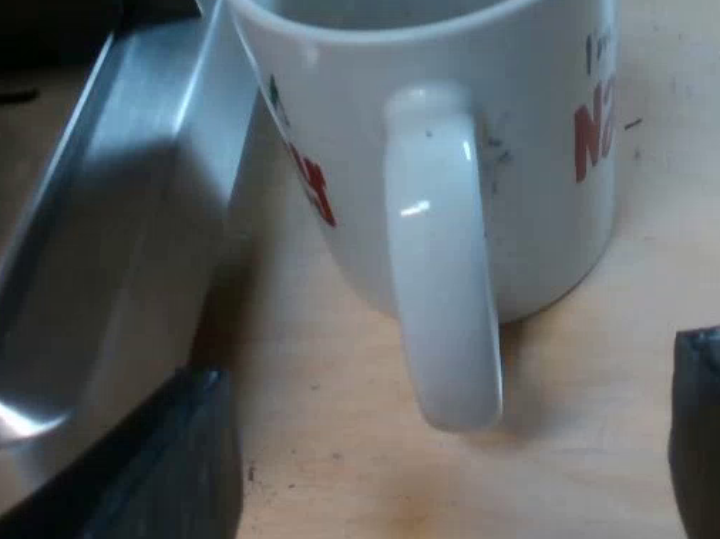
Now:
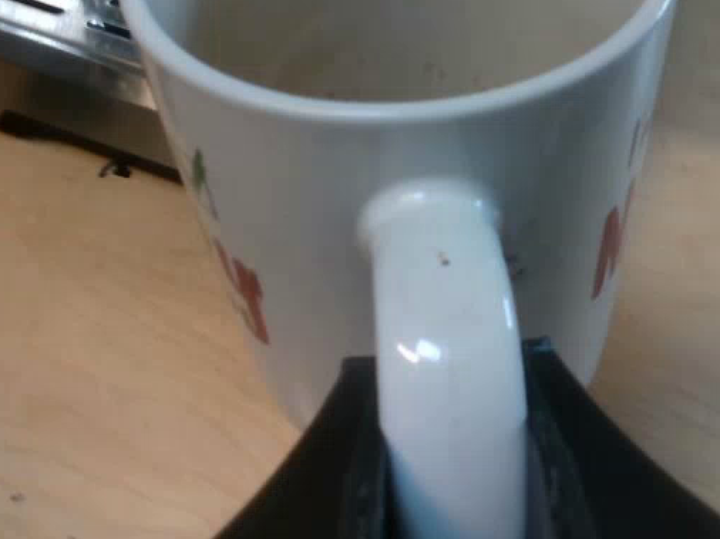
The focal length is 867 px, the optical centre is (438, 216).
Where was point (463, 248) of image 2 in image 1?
moved
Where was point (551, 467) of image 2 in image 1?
on the gripper
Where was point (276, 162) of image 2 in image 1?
moved
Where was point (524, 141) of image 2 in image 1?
moved
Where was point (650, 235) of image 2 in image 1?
[321, 291]
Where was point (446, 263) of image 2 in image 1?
moved
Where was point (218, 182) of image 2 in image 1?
moved
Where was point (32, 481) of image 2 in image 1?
out of view
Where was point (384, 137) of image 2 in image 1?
moved
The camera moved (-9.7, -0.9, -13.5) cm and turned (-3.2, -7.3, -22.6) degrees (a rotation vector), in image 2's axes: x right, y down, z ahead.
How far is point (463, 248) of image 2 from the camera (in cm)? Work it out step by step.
Match in image 1: it moved, so can't triangulate
Depth ≈ 10.4 cm
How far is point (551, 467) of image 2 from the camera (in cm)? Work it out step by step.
Match in image 1: it moves with the camera, so can't triangulate
Depth ≈ 8.2 cm
